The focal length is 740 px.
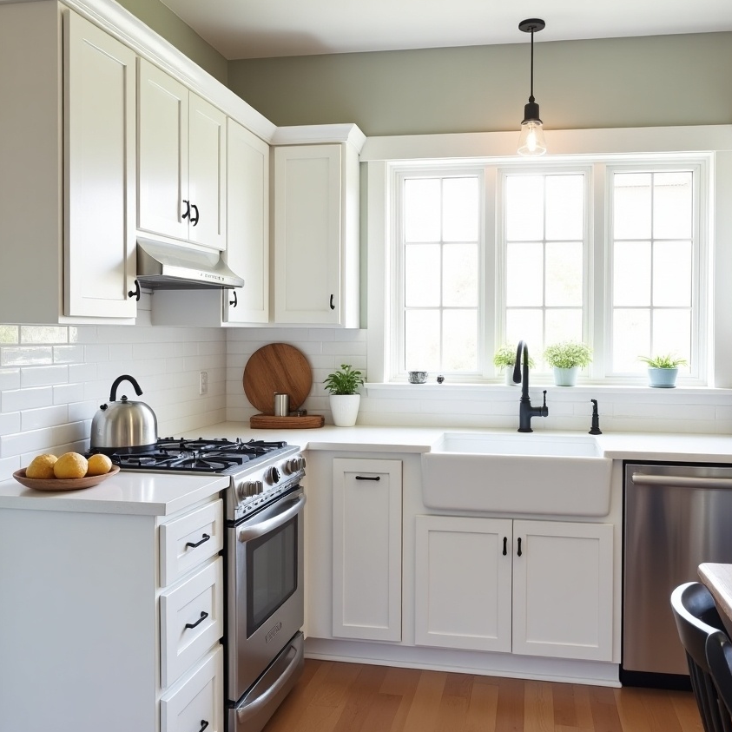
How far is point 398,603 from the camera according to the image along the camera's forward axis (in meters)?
3.08

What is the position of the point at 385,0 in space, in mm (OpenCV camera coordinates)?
(86, -1541, 3174)

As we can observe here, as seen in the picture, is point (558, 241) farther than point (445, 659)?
Yes

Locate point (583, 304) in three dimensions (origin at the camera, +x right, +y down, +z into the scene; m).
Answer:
(1.08, -0.31, 3.66)

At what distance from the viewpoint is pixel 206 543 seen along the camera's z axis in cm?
225

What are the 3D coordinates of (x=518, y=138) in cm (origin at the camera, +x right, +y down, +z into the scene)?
(71, -105, 345)

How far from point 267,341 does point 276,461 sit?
1259 mm

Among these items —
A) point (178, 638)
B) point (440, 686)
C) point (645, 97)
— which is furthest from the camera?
point (645, 97)

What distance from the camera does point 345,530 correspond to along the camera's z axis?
10.3ft

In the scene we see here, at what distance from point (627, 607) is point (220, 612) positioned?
1.58 m

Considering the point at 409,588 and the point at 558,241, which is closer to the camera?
the point at 409,588

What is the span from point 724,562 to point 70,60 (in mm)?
2804

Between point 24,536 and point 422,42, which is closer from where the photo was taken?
point 24,536

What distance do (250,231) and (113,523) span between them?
5.45 ft

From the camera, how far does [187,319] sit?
9.99 feet

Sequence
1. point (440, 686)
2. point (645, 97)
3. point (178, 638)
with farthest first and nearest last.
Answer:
point (645, 97)
point (440, 686)
point (178, 638)

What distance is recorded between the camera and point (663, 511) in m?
2.83

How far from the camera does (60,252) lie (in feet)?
6.88

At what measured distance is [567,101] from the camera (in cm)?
356

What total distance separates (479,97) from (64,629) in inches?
115

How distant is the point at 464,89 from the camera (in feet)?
12.0

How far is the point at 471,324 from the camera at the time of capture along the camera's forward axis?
379cm

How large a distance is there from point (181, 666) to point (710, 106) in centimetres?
324
